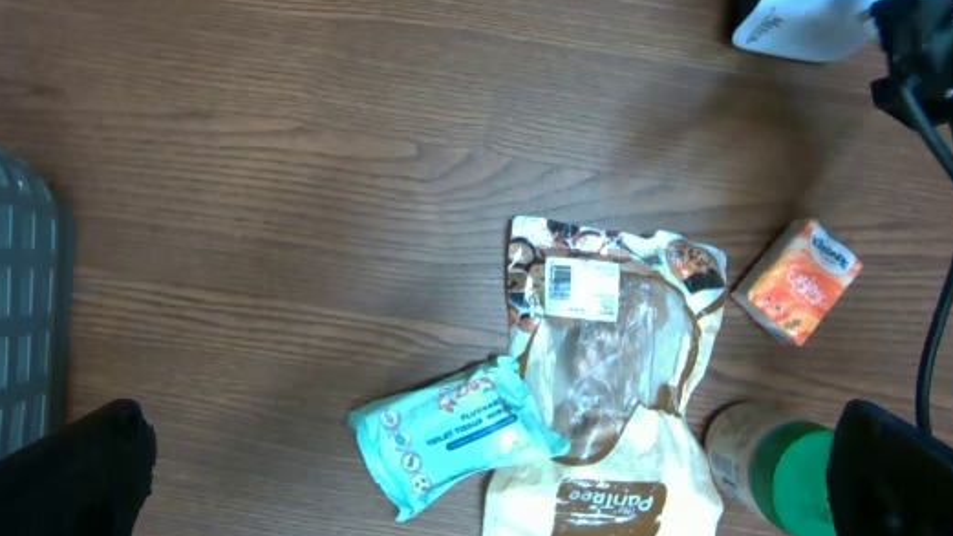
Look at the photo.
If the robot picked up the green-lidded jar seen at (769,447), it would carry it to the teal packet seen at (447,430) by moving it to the left in the frame.
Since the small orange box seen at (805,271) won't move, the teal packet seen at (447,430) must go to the right in the image to meet it.
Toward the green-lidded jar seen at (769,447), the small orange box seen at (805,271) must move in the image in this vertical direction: down.
